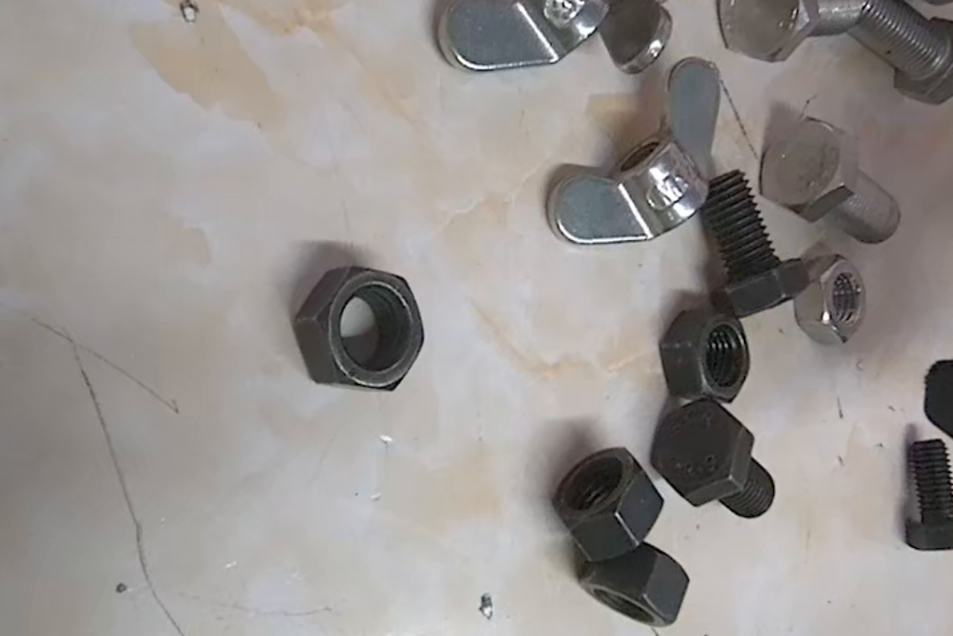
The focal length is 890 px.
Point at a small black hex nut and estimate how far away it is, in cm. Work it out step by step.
Position in the image: (371, 359)
Edges: (292, 319), (423, 334)
Apparent size = sqrt((423 - 292)^2 + (334 - 319)^2) = 132 px
Real size: about 2.4 cm
Distance from the camera = focal length * real size / apparent size = 890 * 2.4 / 132 = 16.2 cm
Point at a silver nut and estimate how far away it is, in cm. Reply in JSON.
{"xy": [833, 303], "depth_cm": 25.9}
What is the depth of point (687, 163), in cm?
20.7
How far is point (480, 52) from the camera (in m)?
0.185
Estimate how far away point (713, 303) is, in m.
0.233
